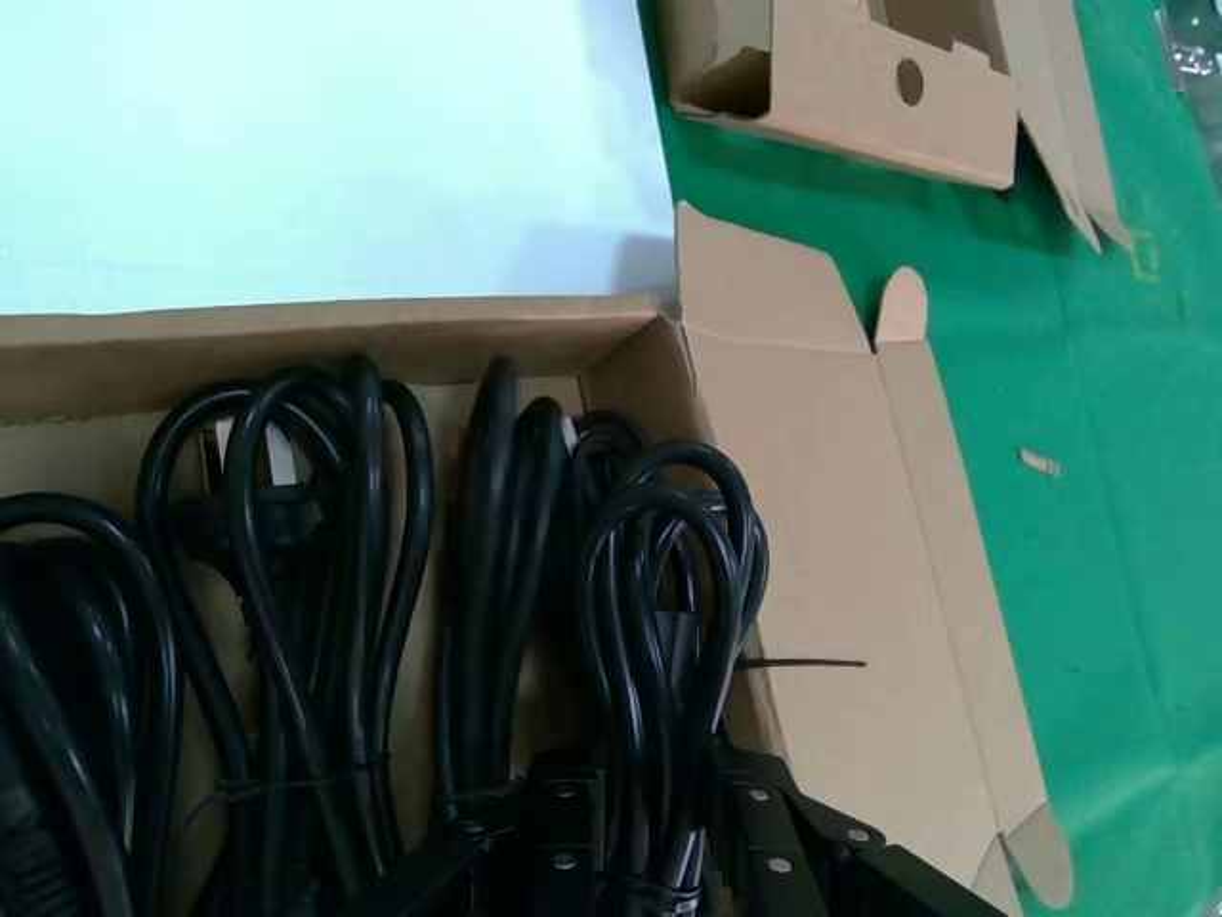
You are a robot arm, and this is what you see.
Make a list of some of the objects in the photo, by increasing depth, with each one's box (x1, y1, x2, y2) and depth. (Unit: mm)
white paper sheet: [0, 0, 674, 313], 203 mm
brown cardboard box: [0, 208, 1069, 913], 315 mm
brown cardboard box: [659, 0, 1132, 248], 332 mm

